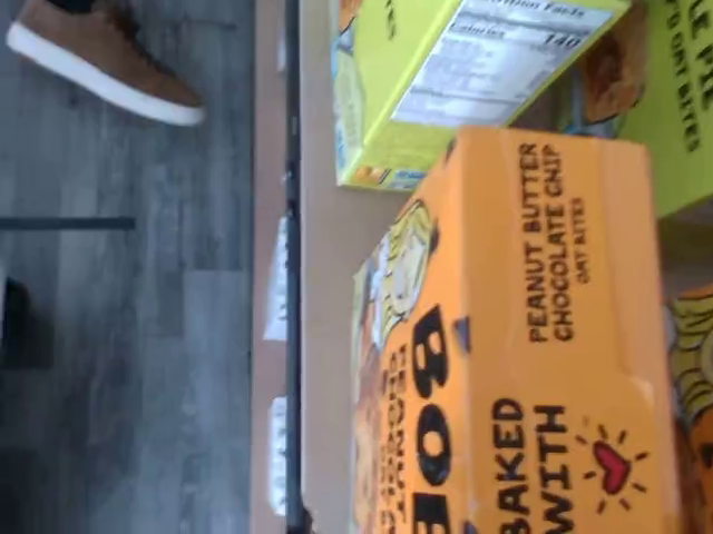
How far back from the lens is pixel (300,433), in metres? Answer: 0.304 metres
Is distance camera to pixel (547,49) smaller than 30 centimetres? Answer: yes
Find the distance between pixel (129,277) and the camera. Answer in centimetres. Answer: 101.6 centimetres
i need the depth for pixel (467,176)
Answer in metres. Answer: 0.158 metres
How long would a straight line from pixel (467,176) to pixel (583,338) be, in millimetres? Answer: 46 millimetres
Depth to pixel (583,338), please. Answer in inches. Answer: 6.0 inches
